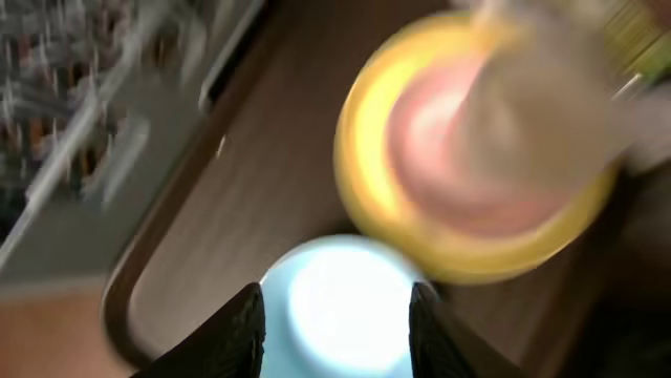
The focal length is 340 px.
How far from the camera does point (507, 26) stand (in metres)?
0.253

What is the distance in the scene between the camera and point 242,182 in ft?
0.894

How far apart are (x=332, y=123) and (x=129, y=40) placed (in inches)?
5.71

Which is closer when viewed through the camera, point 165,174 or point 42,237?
point 42,237

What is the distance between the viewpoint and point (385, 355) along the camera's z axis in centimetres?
23.5

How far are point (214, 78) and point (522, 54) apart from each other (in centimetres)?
22.9

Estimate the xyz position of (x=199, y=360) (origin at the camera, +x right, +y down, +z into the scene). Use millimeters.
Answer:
(-25, 32, 63)

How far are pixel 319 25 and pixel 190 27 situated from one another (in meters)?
0.111

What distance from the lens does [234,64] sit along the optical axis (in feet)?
0.867

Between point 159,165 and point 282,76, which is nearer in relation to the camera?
point 159,165

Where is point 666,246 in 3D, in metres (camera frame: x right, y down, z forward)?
(0.232, 0.041, 0.235)

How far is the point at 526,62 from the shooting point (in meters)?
0.248

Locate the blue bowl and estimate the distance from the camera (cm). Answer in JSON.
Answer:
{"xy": [341, 303], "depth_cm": 24.3}

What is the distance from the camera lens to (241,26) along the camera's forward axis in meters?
0.252

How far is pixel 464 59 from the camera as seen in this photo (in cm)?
25.3

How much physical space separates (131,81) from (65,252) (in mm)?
116

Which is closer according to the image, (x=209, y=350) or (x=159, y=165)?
(x=209, y=350)

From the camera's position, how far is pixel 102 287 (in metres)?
0.266
